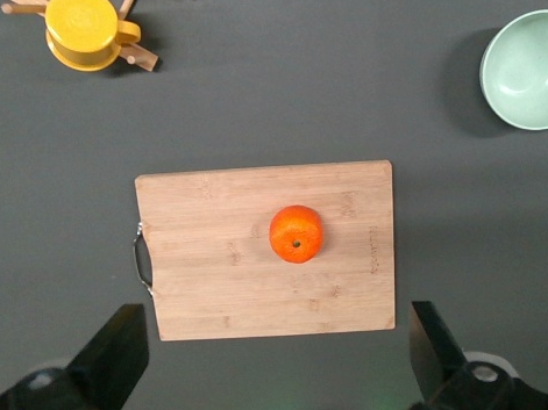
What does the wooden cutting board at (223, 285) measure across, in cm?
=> Best guess: 32.4 centimetres.
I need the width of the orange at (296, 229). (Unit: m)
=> My estimate is 0.065 metres.
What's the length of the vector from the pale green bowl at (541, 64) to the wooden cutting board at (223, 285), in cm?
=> Roughly 49.8 centimetres.
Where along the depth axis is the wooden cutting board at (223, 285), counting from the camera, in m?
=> Close to 0.612 metres.
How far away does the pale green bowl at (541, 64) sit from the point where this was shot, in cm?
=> 55.1 centimetres or so.
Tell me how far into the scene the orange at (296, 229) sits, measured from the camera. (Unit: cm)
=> Maybe 53.5 centimetres.
